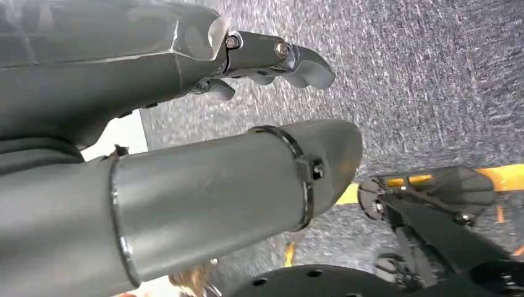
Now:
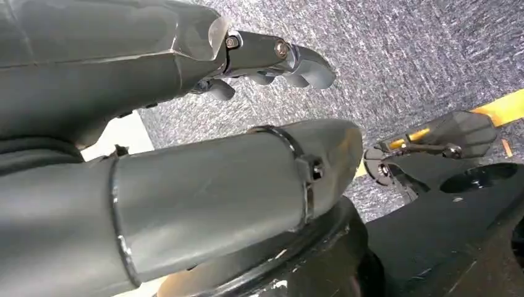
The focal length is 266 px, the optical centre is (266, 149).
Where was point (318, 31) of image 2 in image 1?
[345, 49]
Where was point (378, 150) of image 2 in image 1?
[375, 183]
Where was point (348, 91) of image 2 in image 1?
[360, 117]
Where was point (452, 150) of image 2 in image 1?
[464, 217]
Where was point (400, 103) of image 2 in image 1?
[409, 143]
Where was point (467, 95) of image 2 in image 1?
[476, 154]
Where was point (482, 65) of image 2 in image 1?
[499, 129]
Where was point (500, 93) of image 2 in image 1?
[508, 161]
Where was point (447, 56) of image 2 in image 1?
[467, 111]
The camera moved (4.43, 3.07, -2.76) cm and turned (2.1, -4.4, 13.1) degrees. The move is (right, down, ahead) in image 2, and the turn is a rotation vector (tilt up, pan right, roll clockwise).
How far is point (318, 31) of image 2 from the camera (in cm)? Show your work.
Same point in image 1: (345, 49)
Lens distortion: small
Without the rotation = (345, 49) rotated by (-2.1, 4.4, -13.1) degrees = (342, 40)
Parallax in x = 342 - 318 = 24 px
Pixels from centre = 342 - 266 = 76 px
Depth = (focal length * move right - pixels from centre * move ahead) / parallax = (266 * 4.43 - 76 * (-2.76)) / 24 = (1178.38 - (-209.76)) / 24 = 1388.14 / 24 = 57.8 cm
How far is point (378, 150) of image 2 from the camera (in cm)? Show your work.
Same point in image 1: (375, 183)
Lens distortion: small
Without the rotation = (375, 183) rotated by (-2.1, 4.4, -13.1) degrees = (406, 165)
Parallax in x = 406 - 378 = 28 px
Pixels from centre = 406 - 266 = 140 px
Depth = (focal length * move right - pixels from centre * move ahead) / parallax = (266 * 4.43 - 140 * (-2.76)) / 28 = (1178.38 - (-386.4)) / 28 = 1564.78 / 28 = 55.9 cm
